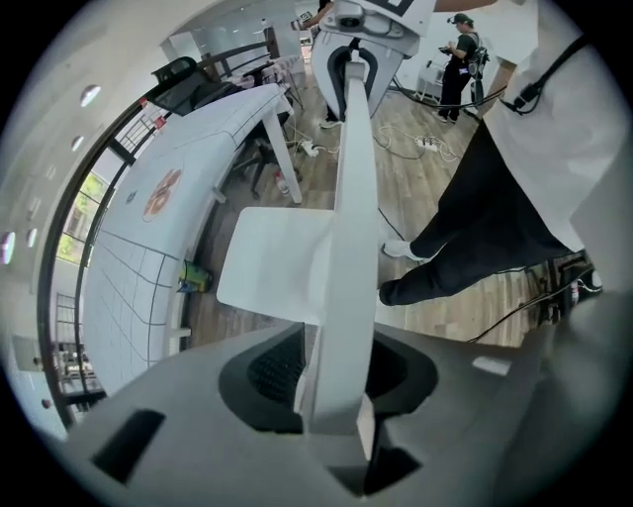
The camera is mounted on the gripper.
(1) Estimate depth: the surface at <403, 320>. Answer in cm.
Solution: 76.4cm
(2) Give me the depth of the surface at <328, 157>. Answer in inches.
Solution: 47.0in
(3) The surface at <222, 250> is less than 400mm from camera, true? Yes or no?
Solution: no
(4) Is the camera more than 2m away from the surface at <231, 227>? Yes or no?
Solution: no
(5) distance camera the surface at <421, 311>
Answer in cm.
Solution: 76.5cm
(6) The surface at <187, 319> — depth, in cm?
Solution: 87.6cm
